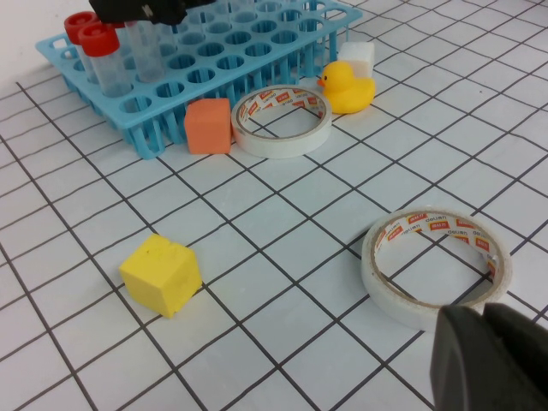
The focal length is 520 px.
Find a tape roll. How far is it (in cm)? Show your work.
Pixel: (284, 147)
Edge pixels: (232, 122), (330, 122)
Span in the image = 330 - 232 = 98 px
Real span ≈ 8.7 cm
Depth = focal length × real span / span in the image = 520 × 8.7 / 98 = 46.2 cm
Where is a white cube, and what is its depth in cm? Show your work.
Pixel: (358, 53)
Edge pixels: (337, 59), (373, 59)
Span in the image = 373 - 337 = 36 px
Real span ≈ 3.5 cm
Depth = focal length × real span / span in the image = 520 × 3.5 / 36 = 50.6 cm
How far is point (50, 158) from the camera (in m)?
0.471
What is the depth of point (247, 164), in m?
0.448
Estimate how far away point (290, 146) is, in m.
0.444
